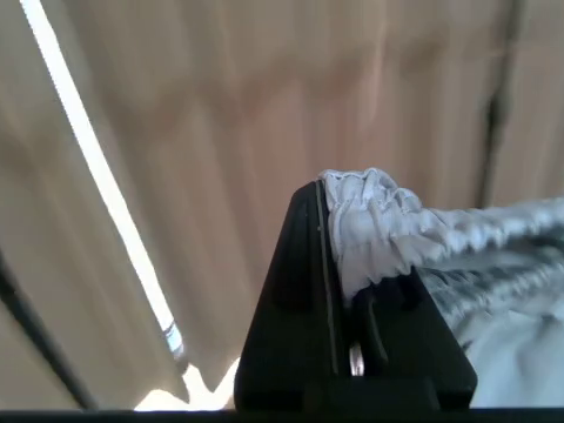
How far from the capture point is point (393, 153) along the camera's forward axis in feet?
2.99

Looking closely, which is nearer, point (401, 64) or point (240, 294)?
point (401, 64)

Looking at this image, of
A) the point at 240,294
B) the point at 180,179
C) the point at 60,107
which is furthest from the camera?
the point at 240,294

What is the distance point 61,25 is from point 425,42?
26.84 inches

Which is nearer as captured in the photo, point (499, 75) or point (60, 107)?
point (60, 107)

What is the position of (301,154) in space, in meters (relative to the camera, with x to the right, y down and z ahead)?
(0.042, -0.126, 0.837)

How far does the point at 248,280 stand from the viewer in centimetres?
96.2

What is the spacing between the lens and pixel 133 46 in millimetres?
645

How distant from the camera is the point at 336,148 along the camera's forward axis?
862 mm

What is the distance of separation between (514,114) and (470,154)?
0.530ft

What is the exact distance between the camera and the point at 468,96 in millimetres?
909

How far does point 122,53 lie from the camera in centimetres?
64.3

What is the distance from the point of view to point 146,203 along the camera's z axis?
2.556ft

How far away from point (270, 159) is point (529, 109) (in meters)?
0.74

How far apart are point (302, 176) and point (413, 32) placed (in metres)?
0.38

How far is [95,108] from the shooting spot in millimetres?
663

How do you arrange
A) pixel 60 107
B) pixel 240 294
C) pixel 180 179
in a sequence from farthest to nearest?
pixel 240 294 → pixel 180 179 → pixel 60 107

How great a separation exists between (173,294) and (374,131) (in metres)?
0.60

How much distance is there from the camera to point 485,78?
0.90 meters

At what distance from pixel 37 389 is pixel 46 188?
524mm

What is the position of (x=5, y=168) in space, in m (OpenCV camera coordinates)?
(-0.468, -0.073, 0.662)

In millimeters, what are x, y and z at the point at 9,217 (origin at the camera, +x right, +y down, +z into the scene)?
(-485, 11, 698)

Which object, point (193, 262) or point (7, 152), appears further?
point (193, 262)
